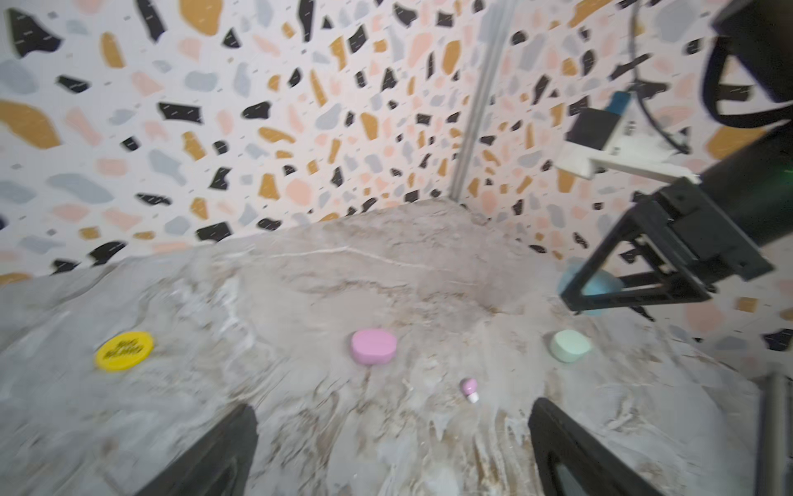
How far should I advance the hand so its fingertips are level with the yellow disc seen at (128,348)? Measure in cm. 19.0
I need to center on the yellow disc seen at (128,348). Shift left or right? left
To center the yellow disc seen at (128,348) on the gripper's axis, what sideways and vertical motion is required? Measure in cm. 30.7 left and 14.2 down
